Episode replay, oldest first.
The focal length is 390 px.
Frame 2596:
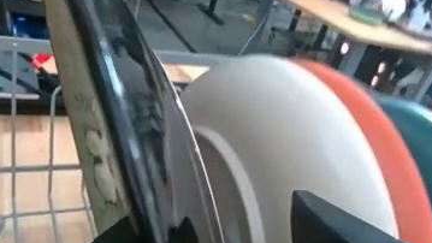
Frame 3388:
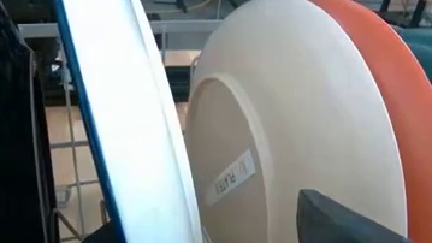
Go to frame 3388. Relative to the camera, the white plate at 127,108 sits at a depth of 7.2 cm.
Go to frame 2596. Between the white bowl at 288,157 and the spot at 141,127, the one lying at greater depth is the white bowl at 288,157.
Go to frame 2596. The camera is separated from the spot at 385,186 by 14.2 cm.
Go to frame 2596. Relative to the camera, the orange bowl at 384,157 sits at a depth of 14.9 cm.
